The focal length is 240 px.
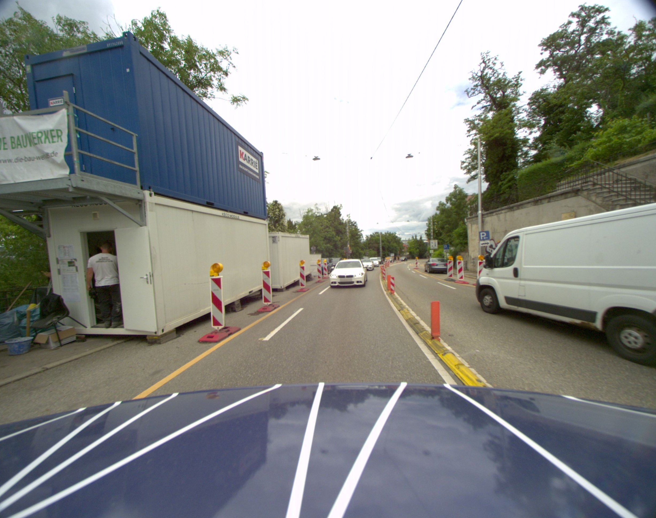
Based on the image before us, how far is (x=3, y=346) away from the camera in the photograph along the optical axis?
4.43 m

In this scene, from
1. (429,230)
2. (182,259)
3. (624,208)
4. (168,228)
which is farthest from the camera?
(429,230)

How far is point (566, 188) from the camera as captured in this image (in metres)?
12.7

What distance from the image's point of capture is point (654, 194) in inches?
354

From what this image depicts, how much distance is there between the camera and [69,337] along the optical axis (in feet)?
15.4

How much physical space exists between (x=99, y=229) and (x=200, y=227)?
6.26 ft

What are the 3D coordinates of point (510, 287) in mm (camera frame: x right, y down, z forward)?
(4075, 646, 5578)

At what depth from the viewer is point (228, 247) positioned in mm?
7330

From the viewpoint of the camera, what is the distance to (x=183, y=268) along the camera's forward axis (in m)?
5.45

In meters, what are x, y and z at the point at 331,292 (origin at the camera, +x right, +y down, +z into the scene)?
(0.14, 1.59, 11.65)

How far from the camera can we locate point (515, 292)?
17.7 feet

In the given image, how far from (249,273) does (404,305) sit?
546 cm

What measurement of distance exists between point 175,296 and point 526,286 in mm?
7390

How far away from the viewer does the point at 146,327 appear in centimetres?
442

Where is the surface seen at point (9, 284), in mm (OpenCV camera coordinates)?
(-7420, 604, 5464)

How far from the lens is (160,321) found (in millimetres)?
4761

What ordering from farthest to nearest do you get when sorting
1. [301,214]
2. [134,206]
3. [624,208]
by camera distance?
[301,214] > [624,208] > [134,206]

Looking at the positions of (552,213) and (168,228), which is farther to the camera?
(552,213)

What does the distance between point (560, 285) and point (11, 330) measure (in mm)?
10265

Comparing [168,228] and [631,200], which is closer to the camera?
[168,228]

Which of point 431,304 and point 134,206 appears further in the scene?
point 431,304

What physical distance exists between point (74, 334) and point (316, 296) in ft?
24.8

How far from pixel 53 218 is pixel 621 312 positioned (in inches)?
383
